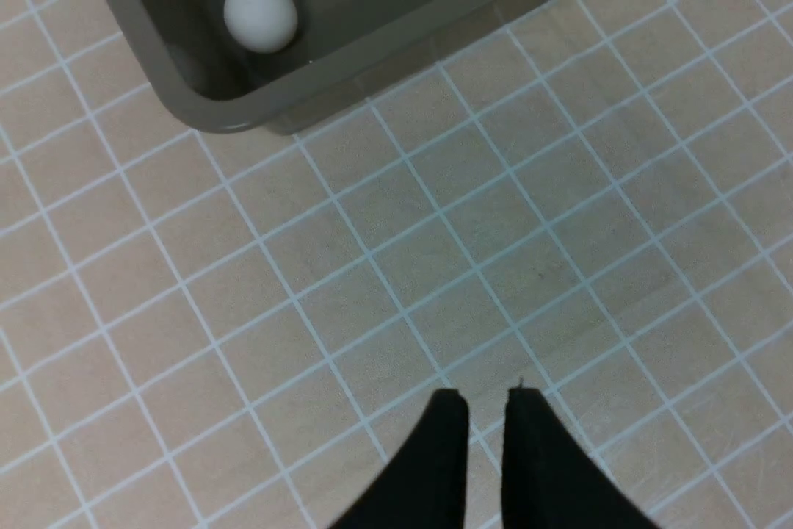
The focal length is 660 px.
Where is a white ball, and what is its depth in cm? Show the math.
Pixel: (269, 28)
Endpoints: (227, 26), (296, 26)
Apparent size = 296 - 227 = 69 px
True size: about 3.8 cm
Depth = focal length * true size / apparent size = 660 * 3.8 / 69 = 36.3 cm
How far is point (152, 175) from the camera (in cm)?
38.4
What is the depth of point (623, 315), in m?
0.370
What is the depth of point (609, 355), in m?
0.365
